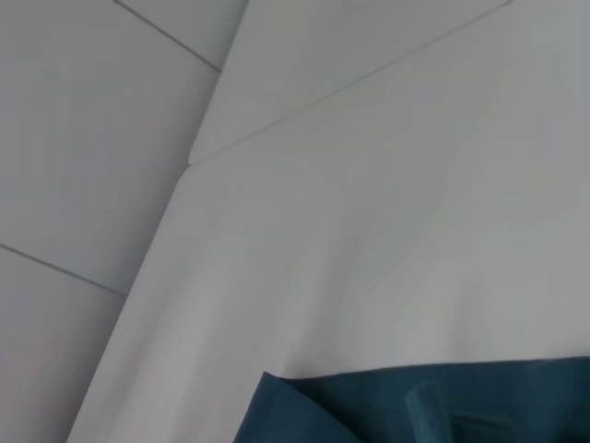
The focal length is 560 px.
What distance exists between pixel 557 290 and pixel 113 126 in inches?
28.22

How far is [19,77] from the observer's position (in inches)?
30.07

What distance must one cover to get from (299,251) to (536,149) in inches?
8.40

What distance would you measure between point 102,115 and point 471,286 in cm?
67.5

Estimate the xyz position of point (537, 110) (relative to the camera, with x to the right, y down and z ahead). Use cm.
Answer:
(13.4, -6.4, 31.8)

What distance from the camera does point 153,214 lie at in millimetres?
866

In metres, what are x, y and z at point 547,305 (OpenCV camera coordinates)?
(0.114, 0.038, 0.260)

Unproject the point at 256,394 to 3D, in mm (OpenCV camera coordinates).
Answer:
(-30, 116, 383)

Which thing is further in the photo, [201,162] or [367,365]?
[201,162]

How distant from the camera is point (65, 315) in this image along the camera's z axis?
80.3 cm

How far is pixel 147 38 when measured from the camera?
0.857m

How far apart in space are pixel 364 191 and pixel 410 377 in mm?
165

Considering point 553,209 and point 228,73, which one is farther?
point 228,73

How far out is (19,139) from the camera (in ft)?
2.515

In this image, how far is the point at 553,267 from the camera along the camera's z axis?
10.48 inches

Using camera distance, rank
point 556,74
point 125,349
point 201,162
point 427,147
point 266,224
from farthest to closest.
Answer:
1. point 201,162
2. point 125,349
3. point 266,224
4. point 427,147
5. point 556,74

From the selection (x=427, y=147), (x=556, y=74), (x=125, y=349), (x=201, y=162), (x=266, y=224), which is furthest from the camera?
(x=201, y=162)

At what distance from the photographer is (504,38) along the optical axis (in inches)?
14.54

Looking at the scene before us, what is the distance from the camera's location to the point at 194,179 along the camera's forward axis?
77.1cm

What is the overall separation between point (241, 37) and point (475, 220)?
26.72 inches

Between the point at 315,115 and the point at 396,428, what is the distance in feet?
1.114

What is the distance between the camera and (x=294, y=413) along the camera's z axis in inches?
13.39

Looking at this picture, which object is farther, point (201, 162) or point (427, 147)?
point (201, 162)
